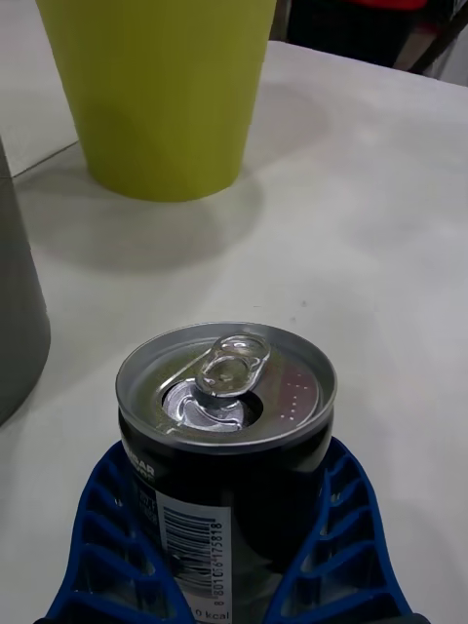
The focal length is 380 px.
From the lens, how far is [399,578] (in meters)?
0.17

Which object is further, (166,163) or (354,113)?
(354,113)

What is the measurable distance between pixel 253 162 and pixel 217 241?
140 millimetres

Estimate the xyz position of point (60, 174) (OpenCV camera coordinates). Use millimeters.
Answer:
(-165, -134, 365)

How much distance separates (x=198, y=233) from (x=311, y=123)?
0.27 meters

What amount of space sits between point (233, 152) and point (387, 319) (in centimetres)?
19.9

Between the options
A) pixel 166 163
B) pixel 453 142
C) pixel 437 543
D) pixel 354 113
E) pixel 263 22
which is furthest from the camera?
pixel 354 113

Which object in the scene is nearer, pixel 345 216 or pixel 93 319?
pixel 93 319

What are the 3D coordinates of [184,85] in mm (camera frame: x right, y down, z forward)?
(-34, -161, 268)

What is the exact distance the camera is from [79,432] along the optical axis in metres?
0.20

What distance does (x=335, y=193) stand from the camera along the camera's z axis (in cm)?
38.2

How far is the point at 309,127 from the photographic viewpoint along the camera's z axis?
1.570 feet

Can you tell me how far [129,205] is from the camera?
34.0 centimetres

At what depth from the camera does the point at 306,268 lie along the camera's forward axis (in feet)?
1.00

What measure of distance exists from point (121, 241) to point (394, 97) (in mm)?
501

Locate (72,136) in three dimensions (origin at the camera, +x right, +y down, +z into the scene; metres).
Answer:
(-0.173, -0.191, 0.411)

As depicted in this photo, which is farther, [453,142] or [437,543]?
[453,142]

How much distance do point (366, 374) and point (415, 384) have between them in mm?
32

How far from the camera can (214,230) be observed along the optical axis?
0.33 metres

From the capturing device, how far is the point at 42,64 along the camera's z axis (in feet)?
1.76

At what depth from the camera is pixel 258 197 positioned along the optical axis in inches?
14.39

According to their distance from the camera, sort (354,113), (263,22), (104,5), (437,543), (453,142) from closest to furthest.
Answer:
(437,543) < (104,5) < (263,22) < (453,142) < (354,113)

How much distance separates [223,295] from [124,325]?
2.86 inches
